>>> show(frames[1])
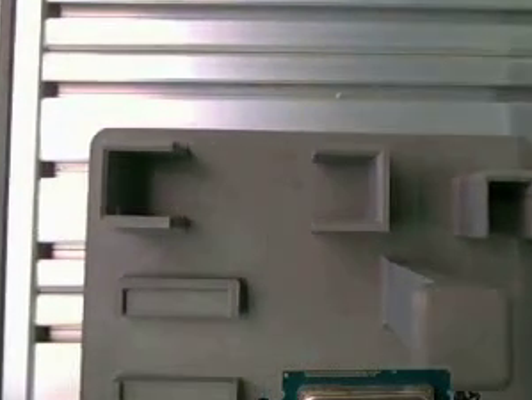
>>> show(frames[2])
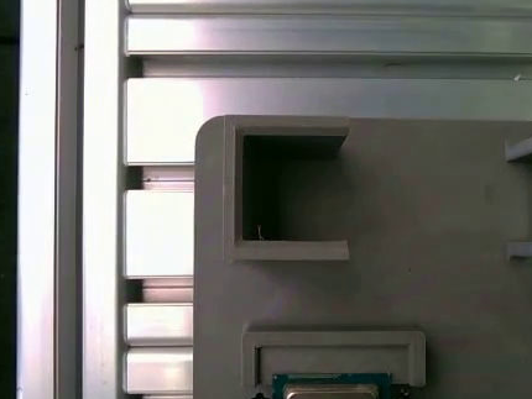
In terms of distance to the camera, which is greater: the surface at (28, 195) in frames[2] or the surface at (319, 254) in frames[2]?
the surface at (28, 195) in frames[2]

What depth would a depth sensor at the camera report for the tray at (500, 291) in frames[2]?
16.2 cm

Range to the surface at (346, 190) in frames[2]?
16.7 cm

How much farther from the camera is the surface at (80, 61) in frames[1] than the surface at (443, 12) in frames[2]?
17.7 cm

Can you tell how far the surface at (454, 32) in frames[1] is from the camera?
34.6 cm

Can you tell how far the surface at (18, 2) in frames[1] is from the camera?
35.7 cm

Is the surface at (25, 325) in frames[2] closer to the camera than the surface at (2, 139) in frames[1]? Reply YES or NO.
YES

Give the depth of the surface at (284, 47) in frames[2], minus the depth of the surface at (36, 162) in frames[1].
-17.6 cm

